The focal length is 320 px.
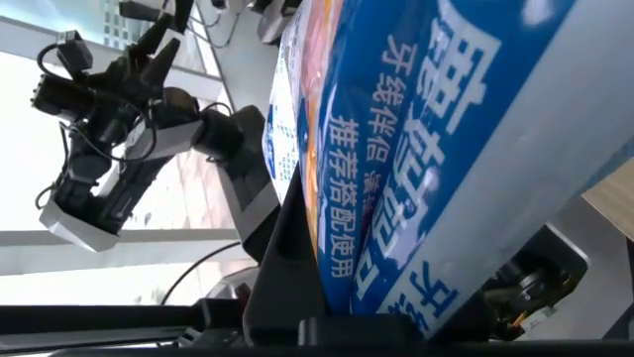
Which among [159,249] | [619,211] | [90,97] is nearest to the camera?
[619,211]

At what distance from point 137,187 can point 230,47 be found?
2700 millimetres

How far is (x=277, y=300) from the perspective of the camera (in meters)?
0.073

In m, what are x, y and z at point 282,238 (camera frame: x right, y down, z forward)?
(-0.009, 0.016, 0.084)

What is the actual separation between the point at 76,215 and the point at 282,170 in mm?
559

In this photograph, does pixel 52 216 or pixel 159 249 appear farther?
pixel 159 249

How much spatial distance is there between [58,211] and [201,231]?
4.885ft

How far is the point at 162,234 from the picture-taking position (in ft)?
5.910

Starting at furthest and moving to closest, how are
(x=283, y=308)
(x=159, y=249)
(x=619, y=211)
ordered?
(x=159, y=249)
(x=619, y=211)
(x=283, y=308)

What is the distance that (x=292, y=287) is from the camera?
75mm

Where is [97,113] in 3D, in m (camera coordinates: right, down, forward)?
(-0.307, -0.089, 0.453)

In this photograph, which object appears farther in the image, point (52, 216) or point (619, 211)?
point (52, 216)

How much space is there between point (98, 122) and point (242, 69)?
2336 mm

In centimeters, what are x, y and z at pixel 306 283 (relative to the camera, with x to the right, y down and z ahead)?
(-0.2, 2.5, 7.6)

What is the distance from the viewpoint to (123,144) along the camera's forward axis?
0.493m

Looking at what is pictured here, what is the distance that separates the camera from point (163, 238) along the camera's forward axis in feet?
5.849

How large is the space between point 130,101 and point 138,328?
0.303 m

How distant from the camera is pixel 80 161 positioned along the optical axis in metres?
0.480

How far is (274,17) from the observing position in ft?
6.211

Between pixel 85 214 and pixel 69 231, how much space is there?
0.109 feet

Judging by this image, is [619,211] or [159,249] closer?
[619,211]

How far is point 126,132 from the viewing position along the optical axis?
47.8cm

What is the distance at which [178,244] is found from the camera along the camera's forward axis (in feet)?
5.918
